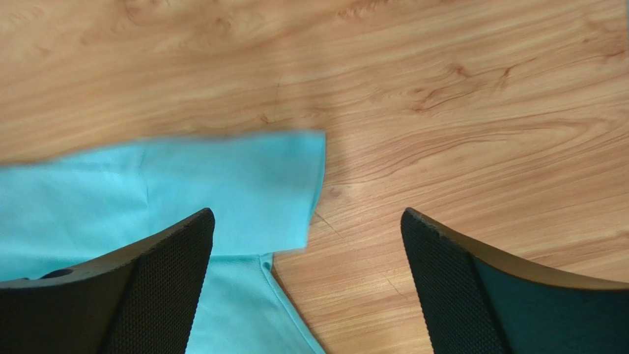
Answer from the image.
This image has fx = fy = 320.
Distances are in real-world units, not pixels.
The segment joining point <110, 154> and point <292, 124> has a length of 5.8 in.
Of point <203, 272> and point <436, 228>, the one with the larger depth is point <203, 272>.
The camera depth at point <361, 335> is 11.6 in.
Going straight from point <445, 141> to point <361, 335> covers 7.6 in.
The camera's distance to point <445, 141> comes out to 10.4 in.
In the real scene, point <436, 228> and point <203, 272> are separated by 3.7 in, point to point.
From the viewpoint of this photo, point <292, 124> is 10.0 in away.
